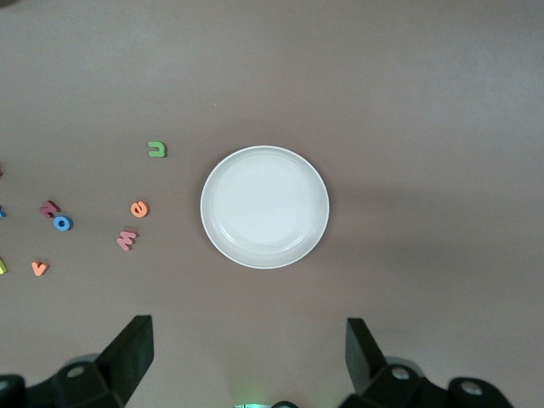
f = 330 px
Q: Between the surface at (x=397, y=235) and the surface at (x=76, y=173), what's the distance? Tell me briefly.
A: My estimate is 527 millimetres.
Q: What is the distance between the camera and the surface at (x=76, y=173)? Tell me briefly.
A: Its depth is about 518 millimetres.
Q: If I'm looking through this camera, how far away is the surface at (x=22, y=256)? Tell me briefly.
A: Depth: 560 millimetres.
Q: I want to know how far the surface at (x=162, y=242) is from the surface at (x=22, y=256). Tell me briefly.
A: About 248 millimetres apart.
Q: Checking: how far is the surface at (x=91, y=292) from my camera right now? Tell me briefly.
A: 580 millimetres from the camera.
